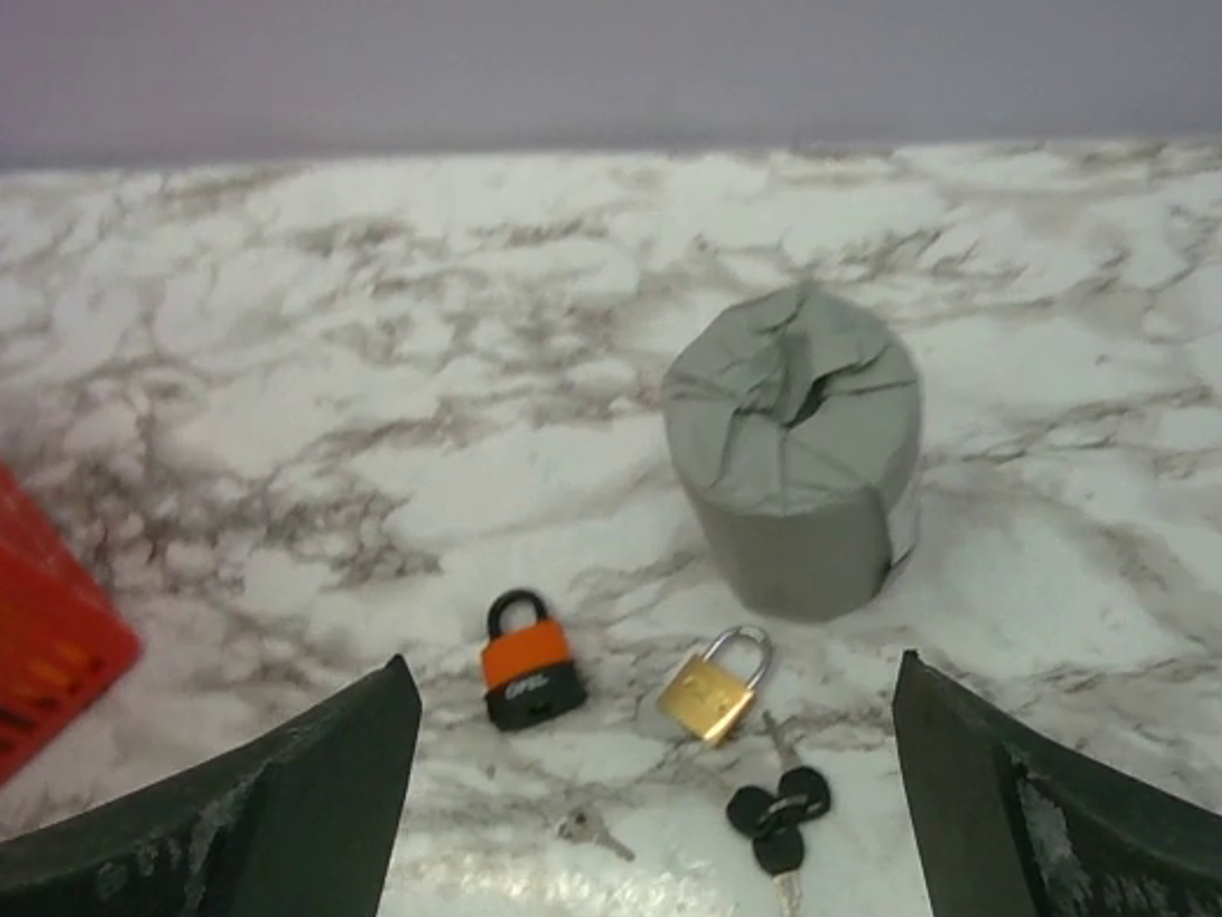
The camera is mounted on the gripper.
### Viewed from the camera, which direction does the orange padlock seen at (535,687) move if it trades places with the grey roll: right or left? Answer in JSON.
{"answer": "right"}

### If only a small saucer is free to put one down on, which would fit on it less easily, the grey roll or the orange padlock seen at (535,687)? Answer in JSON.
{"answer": "the grey roll"}

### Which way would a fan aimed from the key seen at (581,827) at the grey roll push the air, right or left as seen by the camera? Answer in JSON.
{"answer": "right"}

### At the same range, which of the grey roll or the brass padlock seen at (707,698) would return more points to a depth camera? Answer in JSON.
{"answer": "the grey roll"}

